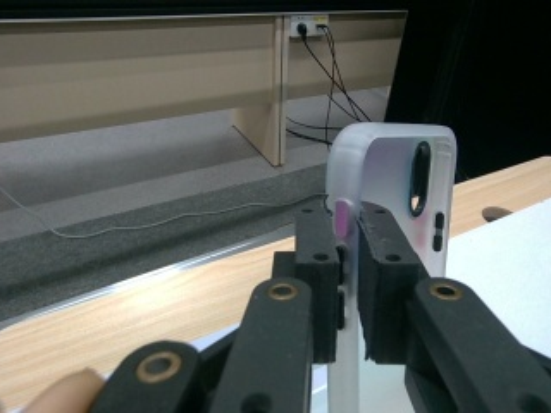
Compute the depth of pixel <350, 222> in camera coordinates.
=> The camera is 114 mm from pixel <350, 222>.
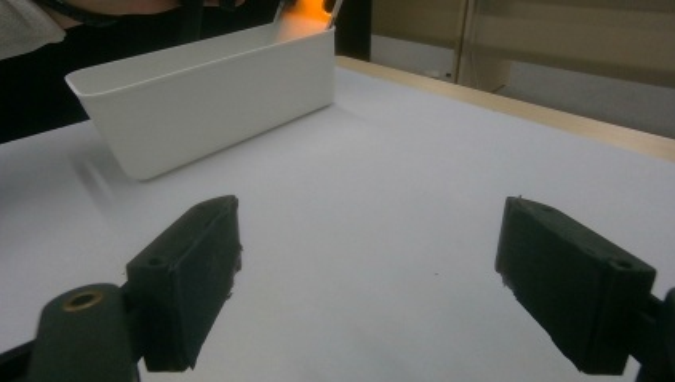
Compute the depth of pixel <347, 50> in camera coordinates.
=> The camera is 1223 mm from pixel <347, 50>.
